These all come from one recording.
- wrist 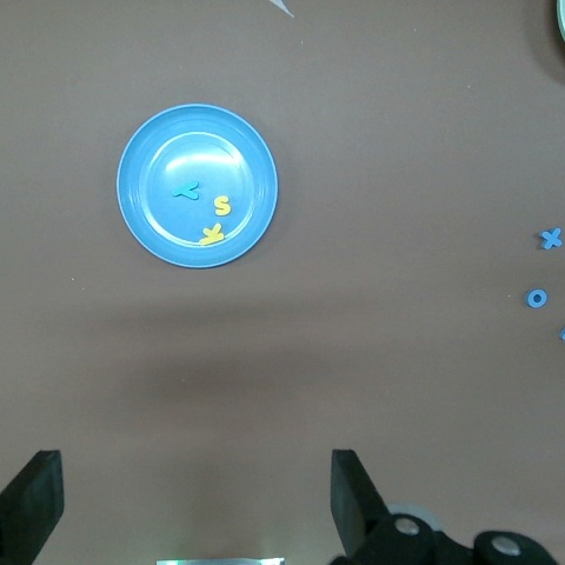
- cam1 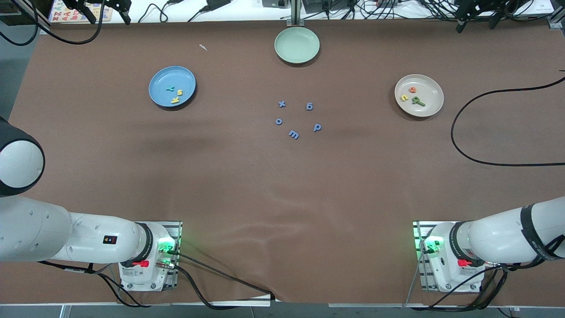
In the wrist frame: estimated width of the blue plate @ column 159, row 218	199 mm
